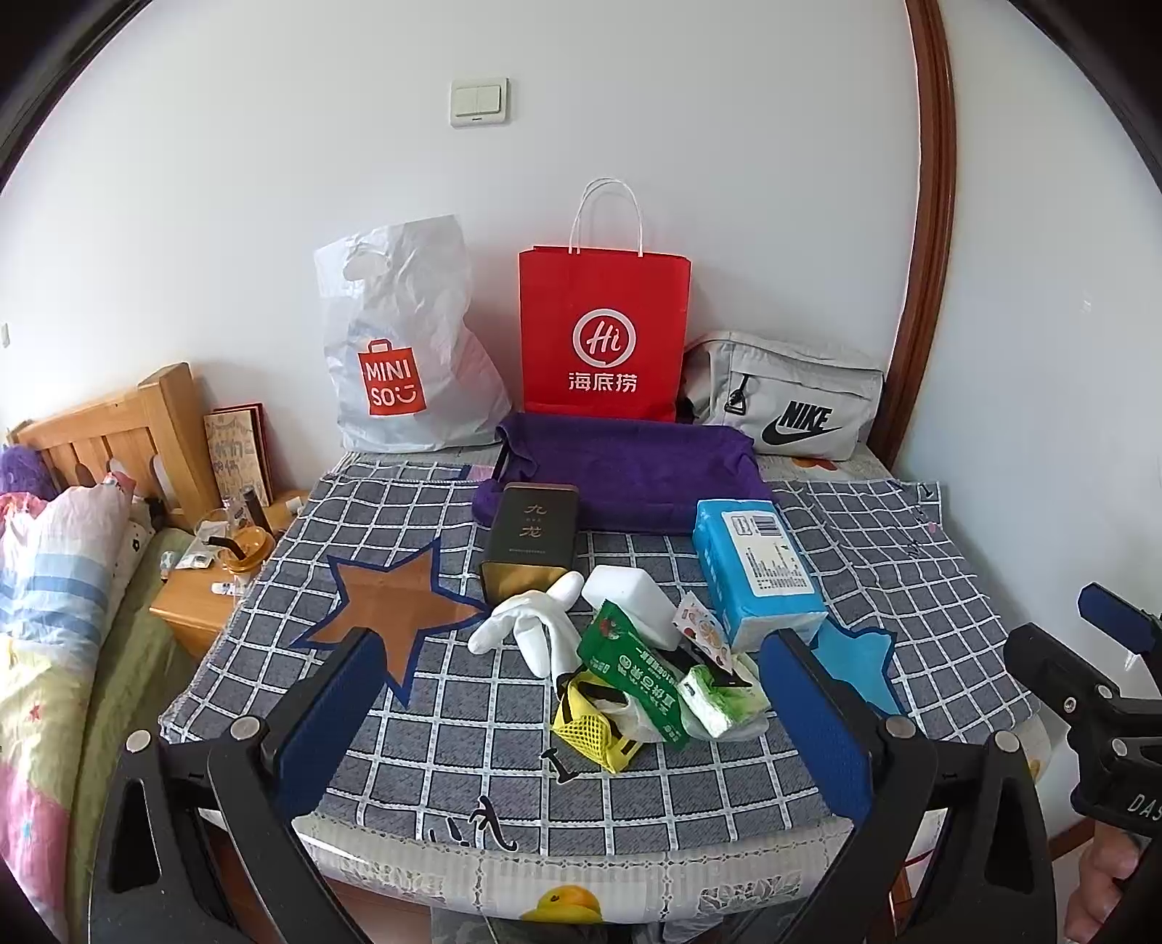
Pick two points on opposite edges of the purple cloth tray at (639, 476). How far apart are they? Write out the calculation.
Real size ≈ 34.5 cm
Opposite edges: (495, 468), (762, 482)
Size in the image = sqrt((762 - 495)^2 + (482 - 468)^2) = 267 px
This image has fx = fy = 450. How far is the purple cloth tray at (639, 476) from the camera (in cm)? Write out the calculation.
Distance from the camera = focal length * real size / size in the image = 450 * 34.5 / 267 = 58.1 cm
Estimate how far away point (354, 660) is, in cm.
8.9
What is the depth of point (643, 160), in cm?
51.8
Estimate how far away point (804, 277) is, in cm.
62.3
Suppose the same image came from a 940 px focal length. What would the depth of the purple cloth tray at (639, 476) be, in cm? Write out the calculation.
Distance from the camera = focal length * real size / size in the image = 940 * 34.5 / 267 = 121.5 cm
